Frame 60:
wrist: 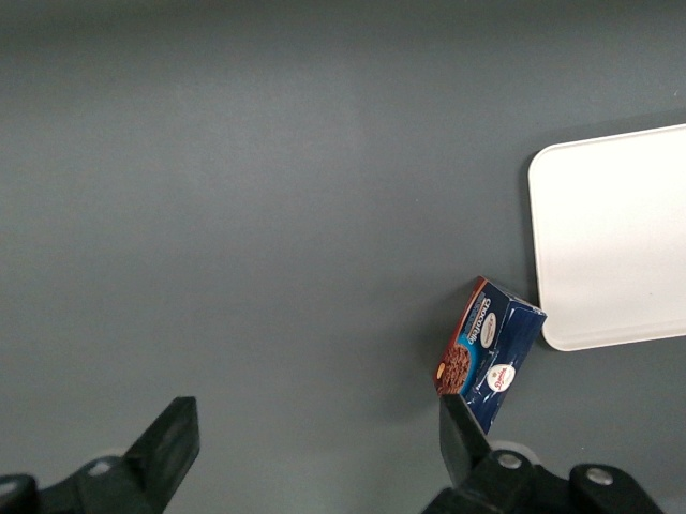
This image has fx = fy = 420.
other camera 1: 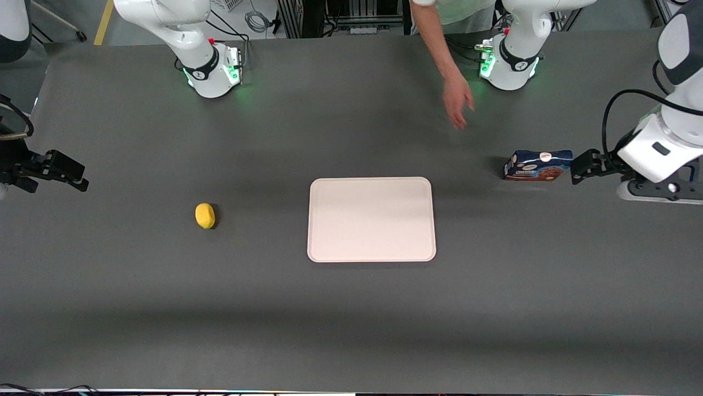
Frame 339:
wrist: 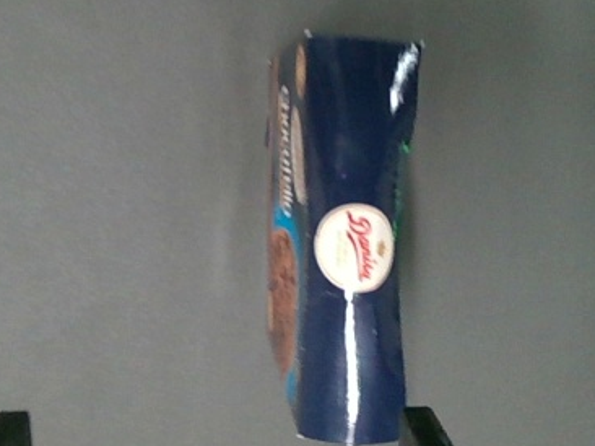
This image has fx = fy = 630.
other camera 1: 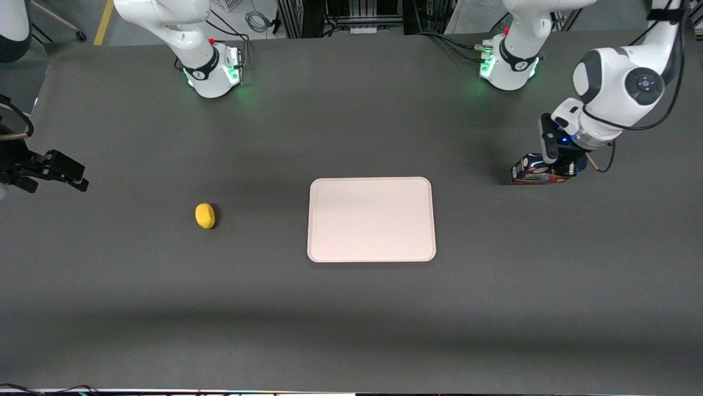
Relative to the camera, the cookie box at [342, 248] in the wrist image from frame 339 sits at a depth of 8.3 inches.
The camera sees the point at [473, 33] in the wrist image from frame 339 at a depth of 11.8 inches.
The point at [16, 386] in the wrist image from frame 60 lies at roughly 22.3 inches from the camera.
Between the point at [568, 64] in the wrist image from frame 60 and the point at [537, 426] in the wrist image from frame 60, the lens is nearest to the point at [568, 64] in the wrist image from frame 60.
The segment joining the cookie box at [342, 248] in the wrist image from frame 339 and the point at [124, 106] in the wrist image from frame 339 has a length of 5.7 inches.
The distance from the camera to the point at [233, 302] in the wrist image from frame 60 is 21.4 inches.
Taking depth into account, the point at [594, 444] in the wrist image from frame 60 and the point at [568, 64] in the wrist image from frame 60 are 19.6 inches apart.
